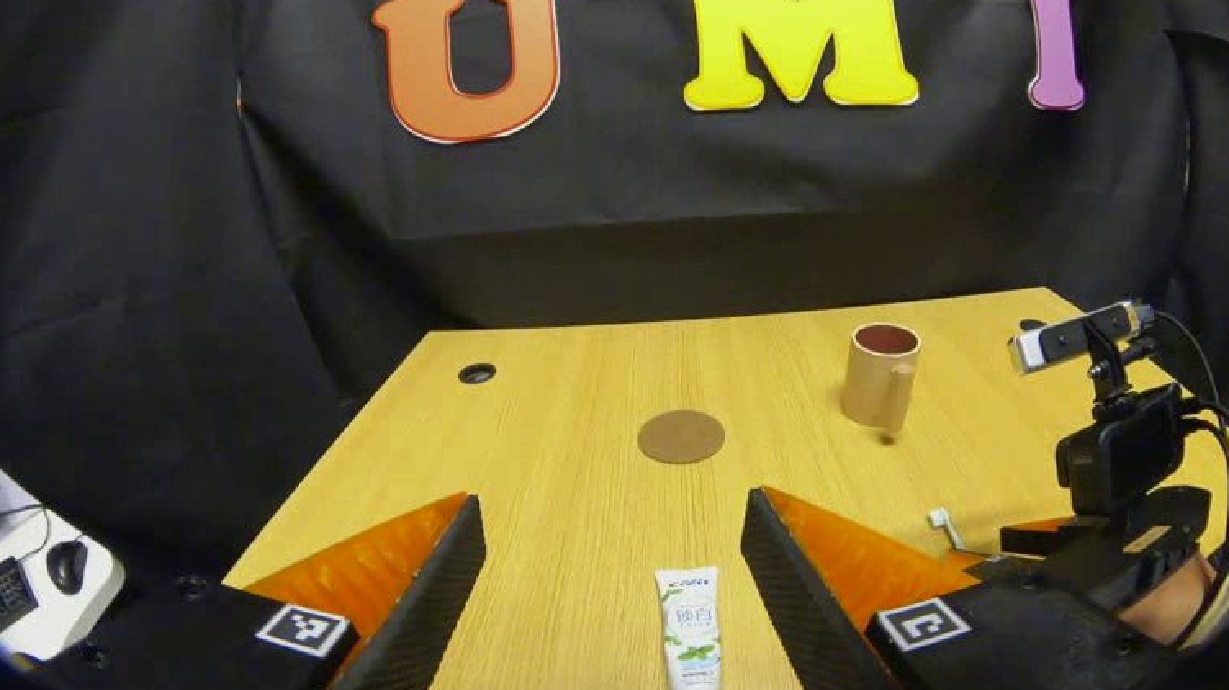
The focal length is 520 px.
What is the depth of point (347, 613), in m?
0.075
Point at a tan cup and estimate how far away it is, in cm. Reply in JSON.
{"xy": [882, 340], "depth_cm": 50.3}
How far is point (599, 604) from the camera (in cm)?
29.2
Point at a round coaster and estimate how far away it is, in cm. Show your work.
Pixel: (679, 435)
Edge pixels: (639, 437), (724, 437)
Size in the image = 724 - 639 = 85 px
True size ~ 8.4 cm
Distance = focal length * true size / size in the image = 520 * 8.4 / 85 = 51.4 cm
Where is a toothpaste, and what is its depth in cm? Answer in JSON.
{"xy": [686, 586], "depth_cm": 30.3}
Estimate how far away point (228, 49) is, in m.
0.736
